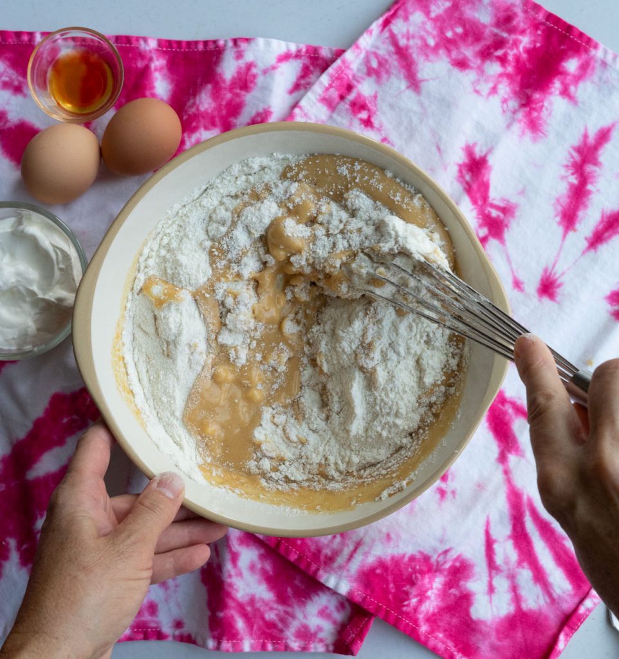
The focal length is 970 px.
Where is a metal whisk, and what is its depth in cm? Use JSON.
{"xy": [455, 308], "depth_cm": 55.6}
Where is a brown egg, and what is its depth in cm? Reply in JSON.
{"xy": [141, 137], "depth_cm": 61.0}
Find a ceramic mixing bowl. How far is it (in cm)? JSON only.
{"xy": [119, 277], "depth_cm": 58.9}
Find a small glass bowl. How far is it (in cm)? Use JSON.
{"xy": [62, 48], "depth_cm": 64.9}
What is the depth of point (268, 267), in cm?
59.8
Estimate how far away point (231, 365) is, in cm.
60.8
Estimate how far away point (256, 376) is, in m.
0.61
